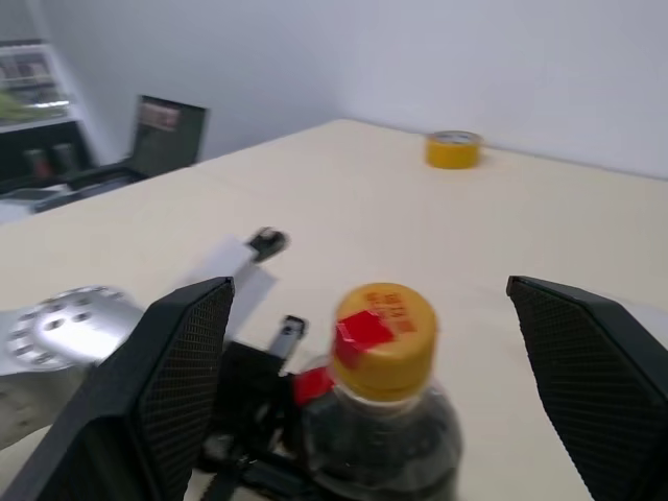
camera-to-point at (x=268, y=409) distance (inches) ... 7.4
the point at (x=404, y=300) z-depth (inches) ... 4.9
lens-to-point at (x=600, y=480) distance (inches) ... 2.8
the point at (x=556, y=420) depth (inches) ... 3.3
range the point at (x=556, y=420) to the point at (x=98, y=339) (inches) ... 8.2
nearer item, the point at (x=21, y=426) vs the point at (x=592, y=485) ... point at (x=592, y=485)
